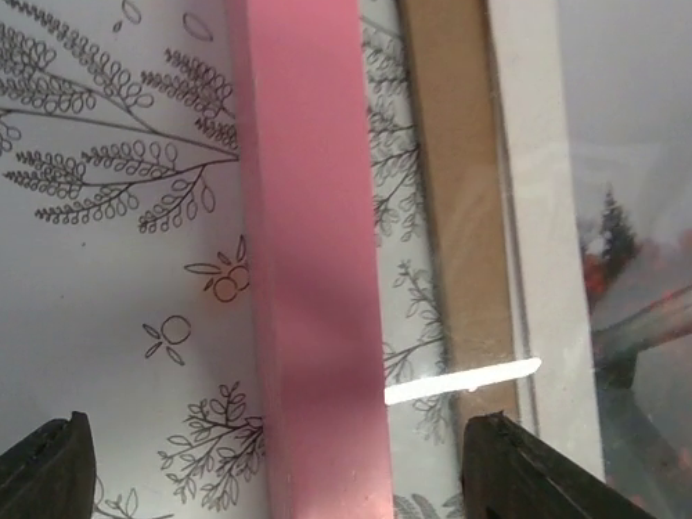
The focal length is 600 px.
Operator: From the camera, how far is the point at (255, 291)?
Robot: About 11.9 cm.
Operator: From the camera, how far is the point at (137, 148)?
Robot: About 10.5 cm.
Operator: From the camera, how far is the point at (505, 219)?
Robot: About 16.2 cm.
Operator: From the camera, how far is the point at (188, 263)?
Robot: About 11.3 cm.
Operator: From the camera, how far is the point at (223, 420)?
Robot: About 12.0 cm.
